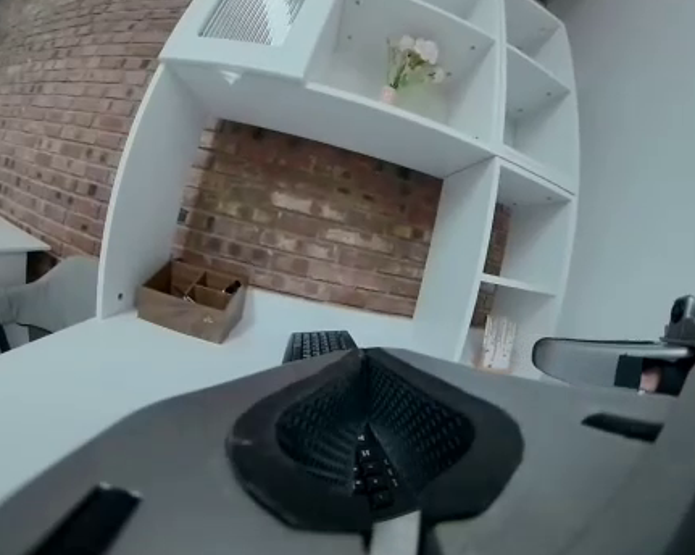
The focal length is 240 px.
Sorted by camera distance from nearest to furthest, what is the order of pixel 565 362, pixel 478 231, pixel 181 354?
1. pixel 565 362
2. pixel 181 354
3. pixel 478 231

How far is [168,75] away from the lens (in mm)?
326

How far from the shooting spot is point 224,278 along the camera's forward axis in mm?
561

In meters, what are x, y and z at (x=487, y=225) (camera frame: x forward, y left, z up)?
(0.444, -0.287, 0.099)

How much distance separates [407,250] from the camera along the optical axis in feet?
2.483

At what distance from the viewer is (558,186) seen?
454 mm

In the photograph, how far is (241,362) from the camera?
457mm

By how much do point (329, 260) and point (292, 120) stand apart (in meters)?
0.406

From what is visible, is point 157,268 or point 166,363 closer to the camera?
point 166,363

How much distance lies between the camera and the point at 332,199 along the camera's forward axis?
0.701 metres

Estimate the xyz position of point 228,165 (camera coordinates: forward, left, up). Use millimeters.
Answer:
(647, 368, 327)

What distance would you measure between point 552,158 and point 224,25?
90.6cm

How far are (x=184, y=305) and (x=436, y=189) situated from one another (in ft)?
2.518

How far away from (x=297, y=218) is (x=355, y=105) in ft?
1.272

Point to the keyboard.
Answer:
(318, 347)

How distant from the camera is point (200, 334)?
47.6cm

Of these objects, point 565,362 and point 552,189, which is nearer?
point 565,362

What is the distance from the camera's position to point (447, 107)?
0.599 metres
